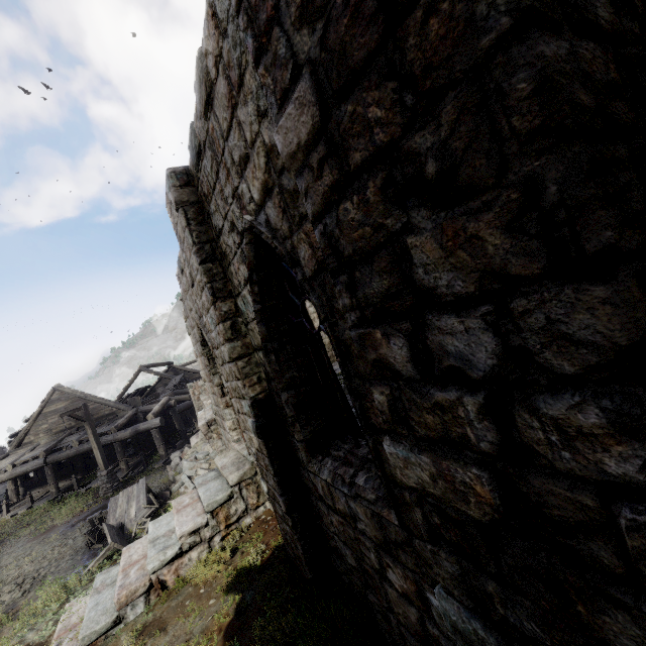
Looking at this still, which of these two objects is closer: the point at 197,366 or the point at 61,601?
the point at 61,601

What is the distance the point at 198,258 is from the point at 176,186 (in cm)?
124

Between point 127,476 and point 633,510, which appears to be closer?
point 633,510

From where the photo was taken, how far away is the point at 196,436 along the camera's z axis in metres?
18.0

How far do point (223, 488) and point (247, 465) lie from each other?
80 cm

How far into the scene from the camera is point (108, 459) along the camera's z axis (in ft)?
68.9

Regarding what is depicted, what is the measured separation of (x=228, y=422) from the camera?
10586 millimetres

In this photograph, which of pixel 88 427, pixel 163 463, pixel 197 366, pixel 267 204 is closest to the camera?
pixel 267 204

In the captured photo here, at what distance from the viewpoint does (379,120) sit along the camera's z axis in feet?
4.24

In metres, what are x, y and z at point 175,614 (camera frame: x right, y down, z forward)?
(-2.99, 5.90, 6.54)

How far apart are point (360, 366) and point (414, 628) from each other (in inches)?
115

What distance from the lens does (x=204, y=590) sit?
22.2 feet

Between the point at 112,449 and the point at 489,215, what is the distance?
85.4 feet

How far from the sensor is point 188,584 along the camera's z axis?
726 centimetres

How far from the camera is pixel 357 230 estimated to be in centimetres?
160

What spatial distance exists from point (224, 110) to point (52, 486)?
24013 mm

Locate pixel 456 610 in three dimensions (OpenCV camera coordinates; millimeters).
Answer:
(756, 1623, 1825)

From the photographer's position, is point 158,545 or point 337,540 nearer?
point 337,540

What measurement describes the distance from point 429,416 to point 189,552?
8.76 metres

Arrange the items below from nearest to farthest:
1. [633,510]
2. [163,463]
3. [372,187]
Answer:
[633,510] < [372,187] < [163,463]

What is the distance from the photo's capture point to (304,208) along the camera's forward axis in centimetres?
266

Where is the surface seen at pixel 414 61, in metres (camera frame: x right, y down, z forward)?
(0.31, -0.89, 1.09)

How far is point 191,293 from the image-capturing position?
9195 mm
